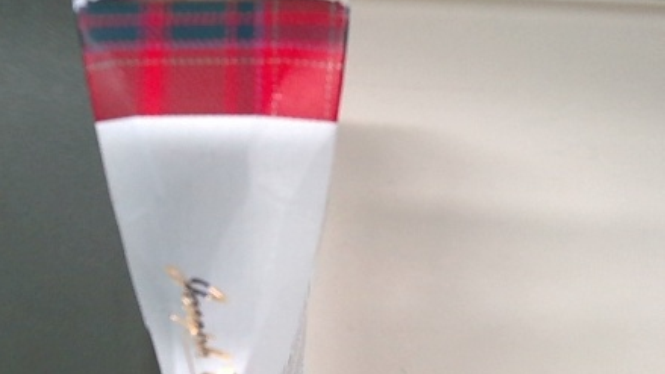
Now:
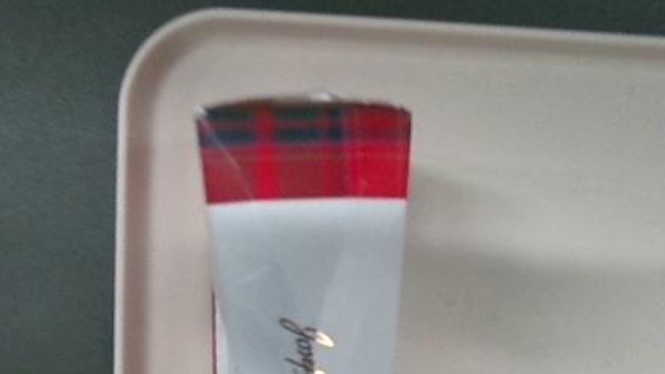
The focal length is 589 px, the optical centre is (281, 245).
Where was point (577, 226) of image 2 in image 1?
[479, 127]
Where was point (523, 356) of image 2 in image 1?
[441, 220]
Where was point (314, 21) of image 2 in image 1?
out of view
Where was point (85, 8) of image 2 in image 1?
out of view
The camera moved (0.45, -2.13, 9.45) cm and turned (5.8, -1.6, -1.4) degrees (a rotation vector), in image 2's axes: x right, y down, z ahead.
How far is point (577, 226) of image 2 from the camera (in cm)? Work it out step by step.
Same point in image 1: (479, 127)
Lens distortion: small
Corrected for the turn = (479, 127) rotated by (-5.8, 1.6, 1.4) degrees = (497, 192)
Disparity in x = 497 - 577 = -80 px
Pixels from centre = 497 - 281 = 216 px
Depth = (focal length * move right - pixels from centre * move ahead) / disparity = (589 * 0.45 - 216 * 9.45) / (-80) = (265.05 - 2041.2) / (-80) = -1776.15 / (-80) = 22.2 cm
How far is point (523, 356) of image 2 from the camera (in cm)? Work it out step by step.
Same point in image 1: (441, 220)
Lens distortion: small
Corrected for the turn = (441, 220) rotated by (-5.8, 1.6, 1.4) degrees = (459, 284)
Disparity in y = 284 - 356 = -72 px
Pixels from centre = 284 - 245 = 39 px
Depth = (focal length * move down - pixels from centre * move ahead) / disparity = (589 * (-2.13) - 39 * 9.45) / (-72) = (-1254.57 - 368.55) / (-72) = -1623.12 / (-72) = 22.5 cm
